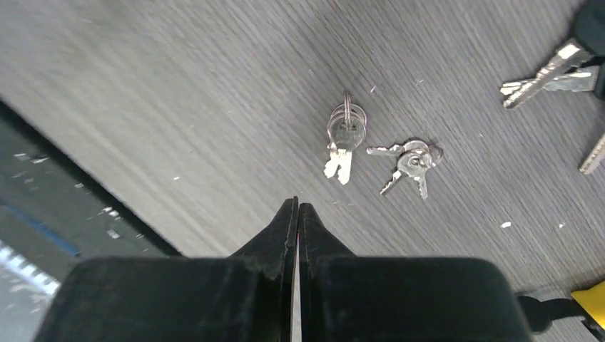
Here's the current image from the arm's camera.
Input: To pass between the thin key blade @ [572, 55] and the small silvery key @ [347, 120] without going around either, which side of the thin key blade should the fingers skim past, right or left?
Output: left
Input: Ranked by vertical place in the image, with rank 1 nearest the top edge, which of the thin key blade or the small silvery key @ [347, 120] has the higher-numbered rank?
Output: the small silvery key
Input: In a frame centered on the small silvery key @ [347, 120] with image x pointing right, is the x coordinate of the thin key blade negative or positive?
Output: positive
